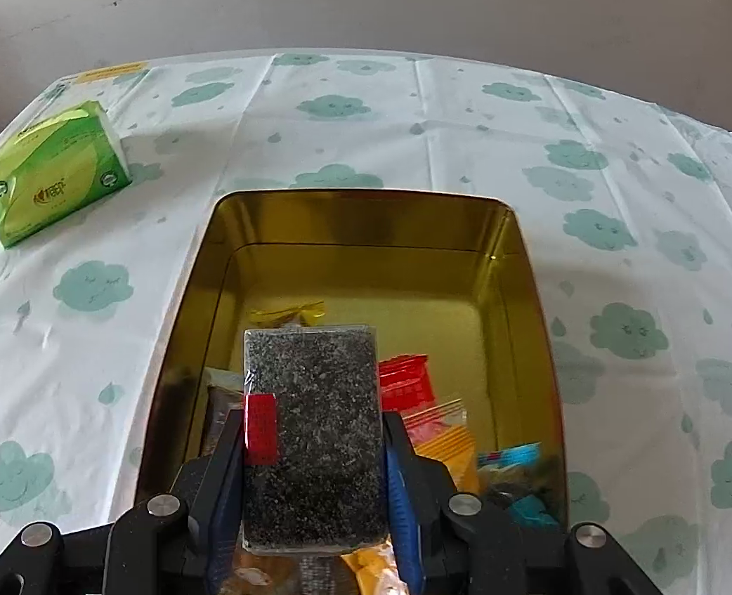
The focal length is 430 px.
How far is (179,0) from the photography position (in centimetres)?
91.9

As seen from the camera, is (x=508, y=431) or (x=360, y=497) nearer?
(x=360, y=497)

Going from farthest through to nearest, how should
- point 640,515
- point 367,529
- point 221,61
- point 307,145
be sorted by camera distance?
point 221,61 → point 307,145 → point 640,515 → point 367,529

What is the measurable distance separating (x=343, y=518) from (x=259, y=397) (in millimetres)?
35

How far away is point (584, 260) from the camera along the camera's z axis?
287mm

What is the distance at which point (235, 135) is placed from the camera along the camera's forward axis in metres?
0.360

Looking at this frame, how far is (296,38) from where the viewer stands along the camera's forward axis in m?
1.027

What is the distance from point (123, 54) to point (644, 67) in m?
1.565

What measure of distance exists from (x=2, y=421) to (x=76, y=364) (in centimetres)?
7.0

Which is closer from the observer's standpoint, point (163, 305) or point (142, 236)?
point (163, 305)

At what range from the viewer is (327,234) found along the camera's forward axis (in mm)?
265

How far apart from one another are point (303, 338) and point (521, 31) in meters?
1.184

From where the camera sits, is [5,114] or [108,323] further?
[5,114]

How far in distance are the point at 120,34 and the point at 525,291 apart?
1.376m

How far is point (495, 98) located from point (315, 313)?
0.330 meters

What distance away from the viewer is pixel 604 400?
22.6 cm

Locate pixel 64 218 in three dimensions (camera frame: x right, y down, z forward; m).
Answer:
(-0.255, -0.071, 0.301)

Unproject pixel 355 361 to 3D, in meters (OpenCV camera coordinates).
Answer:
(-0.003, 0.016, 0.109)

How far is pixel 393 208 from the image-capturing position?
0.825 feet

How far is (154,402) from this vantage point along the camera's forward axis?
0.166 m

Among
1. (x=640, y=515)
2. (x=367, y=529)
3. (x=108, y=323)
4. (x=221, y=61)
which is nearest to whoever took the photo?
(x=367, y=529)

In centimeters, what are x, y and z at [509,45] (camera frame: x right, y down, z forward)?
(40.4, -67.6, 98.2)

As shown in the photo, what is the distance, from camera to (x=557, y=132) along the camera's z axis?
383mm
